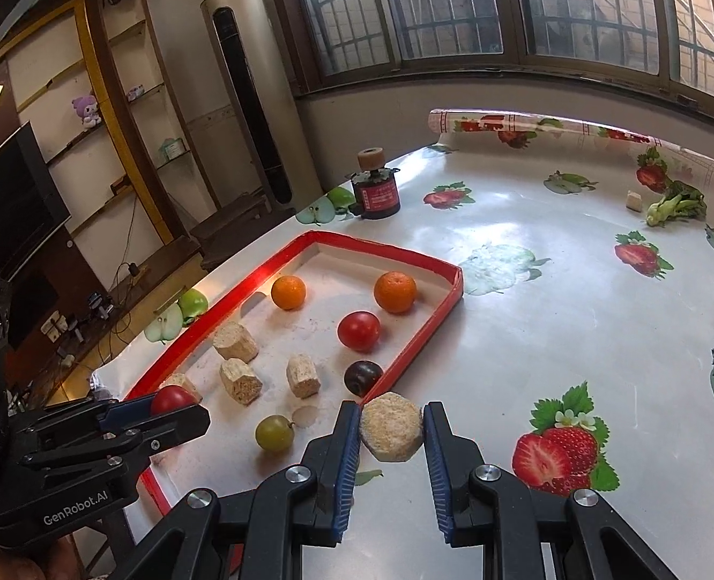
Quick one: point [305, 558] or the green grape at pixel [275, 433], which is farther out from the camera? the green grape at pixel [275, 433]
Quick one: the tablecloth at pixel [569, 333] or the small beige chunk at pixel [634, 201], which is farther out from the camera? the small beige chunk
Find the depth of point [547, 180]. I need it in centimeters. about 42.7 cm
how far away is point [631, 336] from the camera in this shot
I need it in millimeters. about 199 mm
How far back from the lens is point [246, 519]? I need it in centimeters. about 6.1 cm
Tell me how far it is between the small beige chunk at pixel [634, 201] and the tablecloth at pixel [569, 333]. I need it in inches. about 11.0 in
